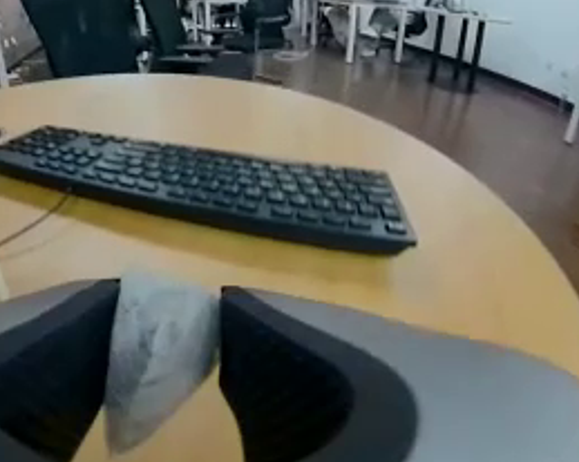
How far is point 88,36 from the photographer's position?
0.956 meters

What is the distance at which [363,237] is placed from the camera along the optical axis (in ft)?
0.879

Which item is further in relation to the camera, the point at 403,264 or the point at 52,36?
the point at 52,36

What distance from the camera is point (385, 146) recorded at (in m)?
0.447

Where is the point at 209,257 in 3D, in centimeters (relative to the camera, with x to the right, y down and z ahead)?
(-6.1, 2.2, 26.7)

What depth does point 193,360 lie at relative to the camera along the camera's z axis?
110mm

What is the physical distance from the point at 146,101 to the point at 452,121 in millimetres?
2624

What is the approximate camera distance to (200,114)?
1.577 ft

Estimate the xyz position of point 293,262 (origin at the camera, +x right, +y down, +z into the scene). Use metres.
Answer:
(0.004, 0.024, 0.275)

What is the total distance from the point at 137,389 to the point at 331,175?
264mm

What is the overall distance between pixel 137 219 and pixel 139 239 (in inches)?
1.01

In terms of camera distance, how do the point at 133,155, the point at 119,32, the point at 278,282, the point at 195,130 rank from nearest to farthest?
the point at 278,282, the point at 133,155, the point at 195,130, the point at 119,32

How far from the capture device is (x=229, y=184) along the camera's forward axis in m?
0.301

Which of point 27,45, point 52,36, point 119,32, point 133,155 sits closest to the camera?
point 133,155

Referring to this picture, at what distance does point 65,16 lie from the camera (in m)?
0.841

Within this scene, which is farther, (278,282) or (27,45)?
(27,45)

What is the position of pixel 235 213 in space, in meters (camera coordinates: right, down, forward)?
(-0.041, -0.013, 0.270)

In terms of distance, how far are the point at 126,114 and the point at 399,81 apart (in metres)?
3.373

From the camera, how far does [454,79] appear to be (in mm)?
3525

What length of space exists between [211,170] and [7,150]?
24.6cm

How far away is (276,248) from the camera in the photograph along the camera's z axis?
28.2 cm

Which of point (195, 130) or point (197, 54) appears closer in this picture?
point (195, 130)

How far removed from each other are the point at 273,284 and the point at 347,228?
2.70 inches
